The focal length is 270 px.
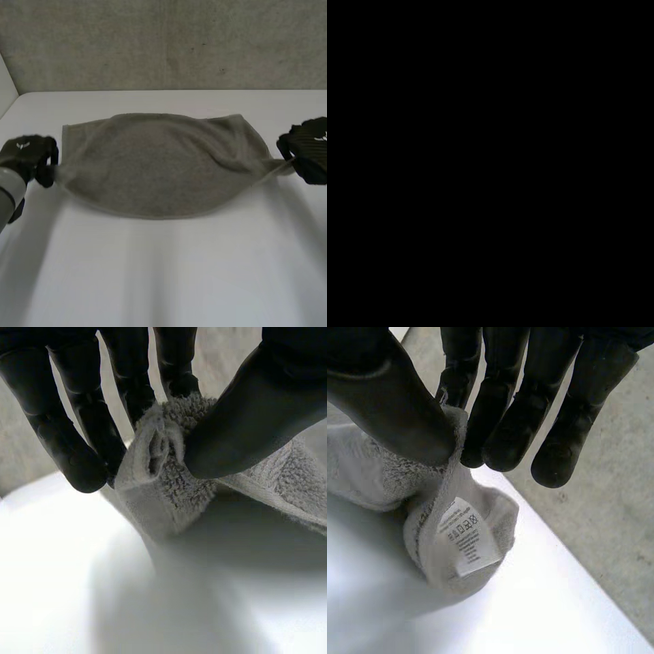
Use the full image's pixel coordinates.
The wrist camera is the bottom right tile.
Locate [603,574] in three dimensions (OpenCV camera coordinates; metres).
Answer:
(0.248, 0.186, 0.614)

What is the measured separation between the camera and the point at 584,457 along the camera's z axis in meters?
0.63

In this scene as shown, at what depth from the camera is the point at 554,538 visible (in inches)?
25.16

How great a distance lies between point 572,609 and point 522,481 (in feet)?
1.06

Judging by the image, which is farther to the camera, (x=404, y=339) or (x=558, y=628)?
(x=404, y=339)

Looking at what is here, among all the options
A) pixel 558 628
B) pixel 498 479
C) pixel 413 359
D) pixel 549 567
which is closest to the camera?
pixel 558 628

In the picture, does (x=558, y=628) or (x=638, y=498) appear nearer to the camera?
(x=558, y=628)

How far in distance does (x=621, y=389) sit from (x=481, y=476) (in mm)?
355

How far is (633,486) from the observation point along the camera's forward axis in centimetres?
58.6

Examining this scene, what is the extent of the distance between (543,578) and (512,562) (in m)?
0.07

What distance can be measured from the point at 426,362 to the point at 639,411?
65.9 centimetres

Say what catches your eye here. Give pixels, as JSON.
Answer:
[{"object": "towel", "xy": [450, 525]}, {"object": "white care label", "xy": [467, 539]}]

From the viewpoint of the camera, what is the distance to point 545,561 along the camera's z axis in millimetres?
548

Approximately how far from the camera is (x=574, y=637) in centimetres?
45.5

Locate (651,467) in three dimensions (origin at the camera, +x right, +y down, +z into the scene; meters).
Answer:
(0.327, -0.047, 0.571)

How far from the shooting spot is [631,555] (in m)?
0.59

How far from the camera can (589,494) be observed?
62.9cm

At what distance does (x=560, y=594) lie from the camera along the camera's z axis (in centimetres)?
50.7
